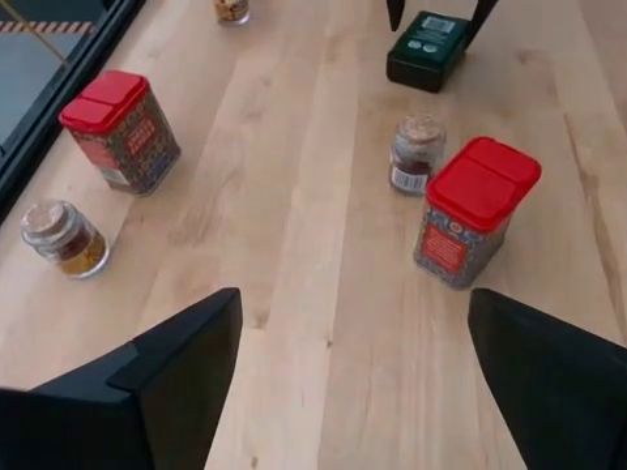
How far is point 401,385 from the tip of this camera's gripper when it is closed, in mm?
179

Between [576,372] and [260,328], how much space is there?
0.24 meters

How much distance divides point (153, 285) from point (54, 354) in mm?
81

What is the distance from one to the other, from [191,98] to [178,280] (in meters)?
0.21

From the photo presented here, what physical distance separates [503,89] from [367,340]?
287mm

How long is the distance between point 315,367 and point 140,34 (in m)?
0.46

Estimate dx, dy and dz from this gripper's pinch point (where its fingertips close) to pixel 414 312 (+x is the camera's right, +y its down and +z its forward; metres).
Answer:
(0.059, 0.034, 0.182)

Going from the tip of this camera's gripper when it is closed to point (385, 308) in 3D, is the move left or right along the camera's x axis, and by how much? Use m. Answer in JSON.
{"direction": "right", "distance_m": 0.040}

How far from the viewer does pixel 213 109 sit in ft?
1.41

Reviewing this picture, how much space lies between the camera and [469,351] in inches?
10.76

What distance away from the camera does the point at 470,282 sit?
0.973ft

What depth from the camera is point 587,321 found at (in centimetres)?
27.7

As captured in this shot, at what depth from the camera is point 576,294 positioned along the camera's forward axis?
0.946ft

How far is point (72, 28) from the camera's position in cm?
215.6

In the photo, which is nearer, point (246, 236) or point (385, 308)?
point (385, 308)

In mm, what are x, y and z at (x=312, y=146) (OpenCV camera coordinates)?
(-1, -80, 388)

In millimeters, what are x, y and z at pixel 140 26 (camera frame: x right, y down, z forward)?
(-217, -261, 530)

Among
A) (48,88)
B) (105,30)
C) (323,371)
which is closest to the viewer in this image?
(323,371)

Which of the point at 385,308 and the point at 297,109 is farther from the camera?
the point at 297,109

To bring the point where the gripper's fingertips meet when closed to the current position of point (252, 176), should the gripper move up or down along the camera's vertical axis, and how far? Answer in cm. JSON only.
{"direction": "up", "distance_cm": 7.1}

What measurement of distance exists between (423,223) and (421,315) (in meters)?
0.07

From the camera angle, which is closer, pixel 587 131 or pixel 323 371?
pixel 323 371

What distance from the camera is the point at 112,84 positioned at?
333 millimetres

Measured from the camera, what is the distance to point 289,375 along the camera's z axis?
276 millimetres

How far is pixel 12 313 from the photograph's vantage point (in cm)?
31.9

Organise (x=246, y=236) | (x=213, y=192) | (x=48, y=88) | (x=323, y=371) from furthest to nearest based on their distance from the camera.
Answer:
(x=48, y=88) > (x=213, y=192) > (x=246, y=236) > (x=323, y=371)

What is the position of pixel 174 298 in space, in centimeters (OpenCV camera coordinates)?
(-10.3, 4.7, 31.4)
